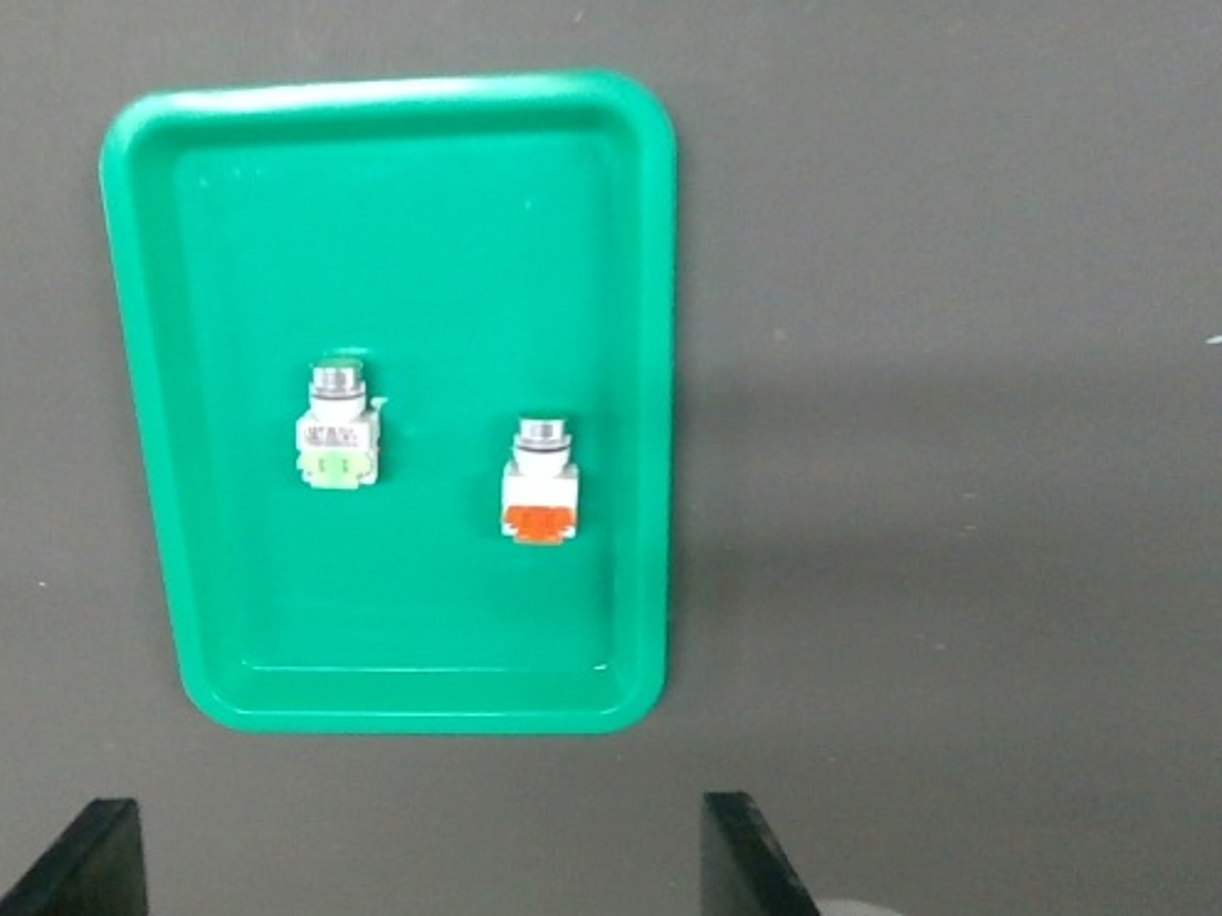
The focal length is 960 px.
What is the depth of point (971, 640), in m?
0.515
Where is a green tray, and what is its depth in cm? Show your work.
Location: (460, 233)
Edge pixels: (387, 82), (387, 729)
Size in pixels = 729 - 82 = 647 px
Physical size ≈ 33.0 cm
Distance from the camera = focal length × physical size / size in pixels = 960 × 33.0 / 647 = 49.0 cm
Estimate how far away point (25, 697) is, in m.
0.571
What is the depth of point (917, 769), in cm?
54.4
